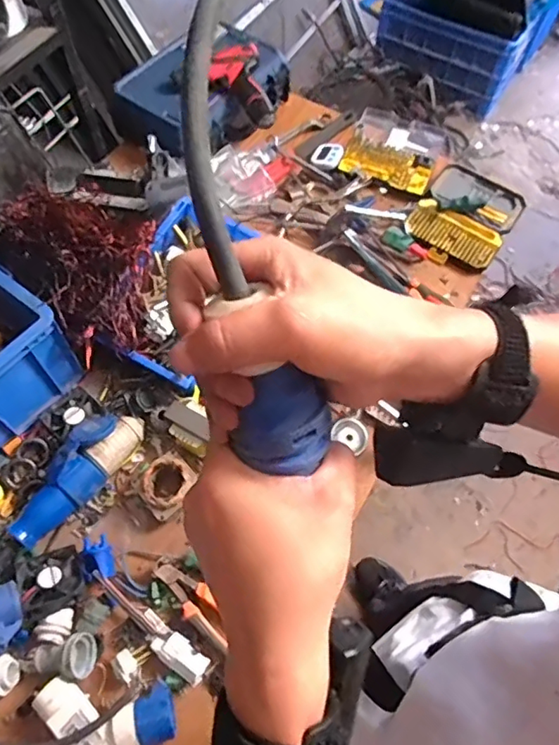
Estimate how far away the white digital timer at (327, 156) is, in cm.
116.1
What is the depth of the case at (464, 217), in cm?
110.4
